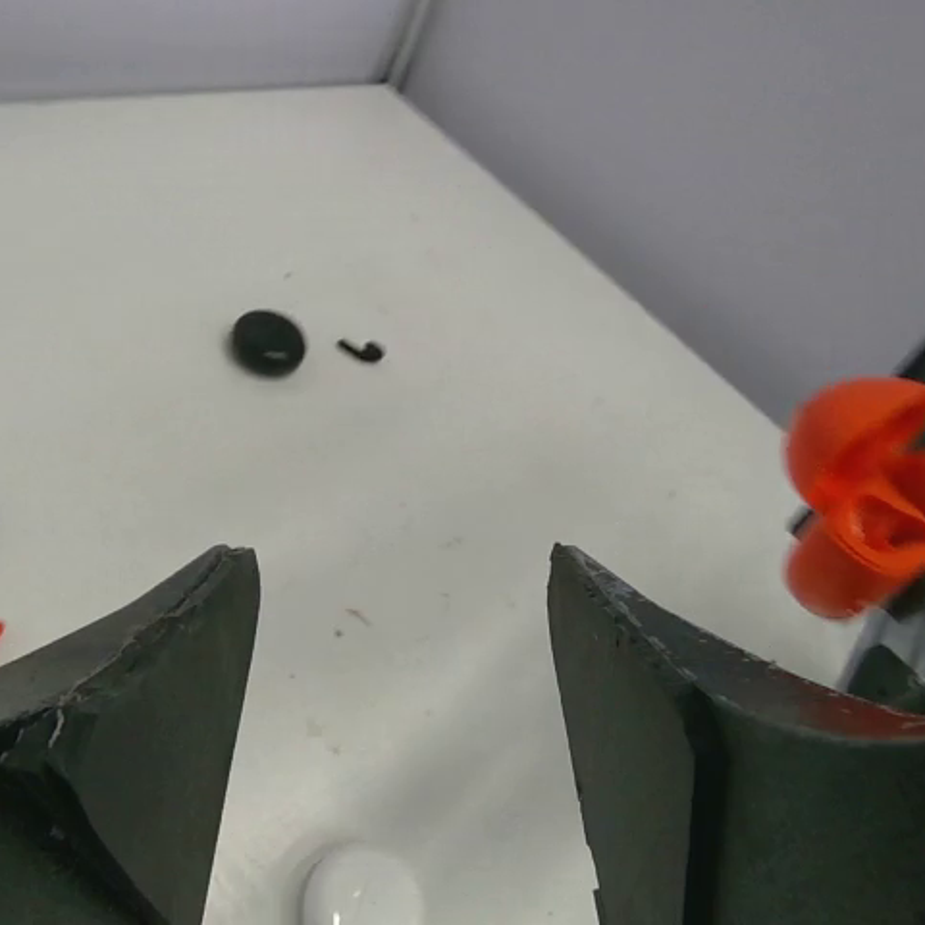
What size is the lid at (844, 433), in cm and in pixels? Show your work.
Actual span ≈ 3.4 cm
Edge pixels: (790, 475), (913, 381)
Span in pixels = √((913 - 790)² + (475 - 381)²) = 155 px
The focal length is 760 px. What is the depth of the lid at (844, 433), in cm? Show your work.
Depth = focal length × actual span / span in pixels = 760 × 3.4 / 155 = 16.7 cm
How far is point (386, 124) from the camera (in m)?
0.777
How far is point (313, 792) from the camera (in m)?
0.335
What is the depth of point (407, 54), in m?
0.847
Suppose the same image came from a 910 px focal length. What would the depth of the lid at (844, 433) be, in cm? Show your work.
Depth = focal length × actual span / span in pixels = 910 × 3.4 / 155 = 20.0 cm
